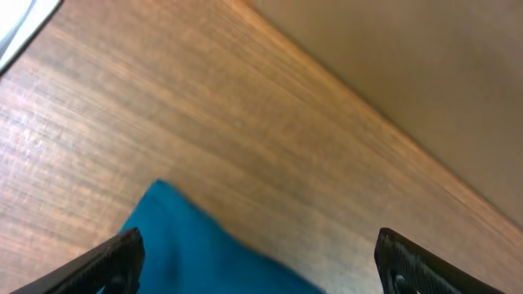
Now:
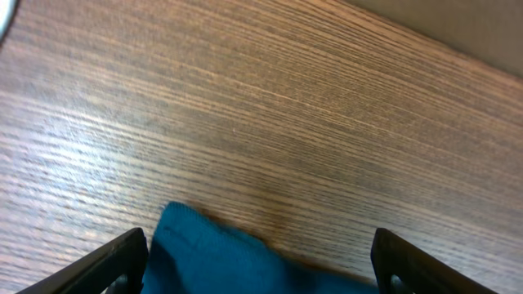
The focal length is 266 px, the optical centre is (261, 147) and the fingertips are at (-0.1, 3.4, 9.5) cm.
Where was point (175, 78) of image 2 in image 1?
[178, 87]
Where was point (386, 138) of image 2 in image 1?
[321, 167]
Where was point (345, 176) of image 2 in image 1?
[286, 188]
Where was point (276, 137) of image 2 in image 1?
[243, 149]
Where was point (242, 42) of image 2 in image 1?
[234, 73]
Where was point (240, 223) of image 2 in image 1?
[203, 206]
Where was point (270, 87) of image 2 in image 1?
[248, 111]
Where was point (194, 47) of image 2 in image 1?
[197, 67]
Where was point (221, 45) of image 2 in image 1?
[217, 71]
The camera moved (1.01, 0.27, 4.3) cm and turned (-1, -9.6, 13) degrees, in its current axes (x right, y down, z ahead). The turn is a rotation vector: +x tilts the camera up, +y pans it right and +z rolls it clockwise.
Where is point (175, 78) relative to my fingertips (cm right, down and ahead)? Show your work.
Same point in image 1: (178, 87)
Lens distortion: small
With the camera's turn undone = (178, 87) rotated by (1, 9.6, -13) degrees = (213, 99)
Shift in x = 213 − 175 = 38 px
Pixels from centre = 213 − 261 = -48 px
Depth = (focal length × move right − pixels from centre × move ahead) / shift = (266 × 1.01 − (-48) × 4.3) / 38 = (268.66 − (-206.4)) / 38 = 475.06 / 38 = 12.5 cm
Right of the camera = (x − centre x) × depth / focal length = (175 − 261) × 12.5 / 266 = -4.0 cm
Down from the camera = (y − centre y) × depth / focal length = (78 − 147) × 12.5 / 266 = -3.2 cm
From the fingertips = (right, down, depth) − fingertips = (-4.0, -3.2, 12.5) − (-0.1, 3.4, 9.5) = (-3.9, -6.6, 3.0) cm
Between the fingers? no
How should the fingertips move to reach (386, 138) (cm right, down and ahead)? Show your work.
Same point in image 1: (321, 167)
Lens distortion: small
With the camera's turn undone = (321, 167) rotated by (1, 9.6, -13) degrees = (372, 143)
Shift in x = 372 − 386 = -14 px
Pixels from centre = 372 − 261 = 111 px
Depth = (focal length × move right − pixels from centre × move ahead) / shift = (266 × 1.01 − 111 × 4.3) / (-14) = (268.66 − 477.3) / (-14) = -208.64 / (-14) = 14.9 cm
Right of the camera = (x − centre x) × depth / focal length = (386 − 261) × 14.9 / 266 = 7.0 cm
Down from the camera = (y − centre y) × depth / focal length = (138 − 147) × 14.9 / 266 = -0.5 cm
From the fingertips = (right, down, depth) − fingertips = (7.0, -0.5, 14.9) − (-0.1, 3.4, 9.5) = (7.1, -3.9, 5.4) cm
Between the fingers? no
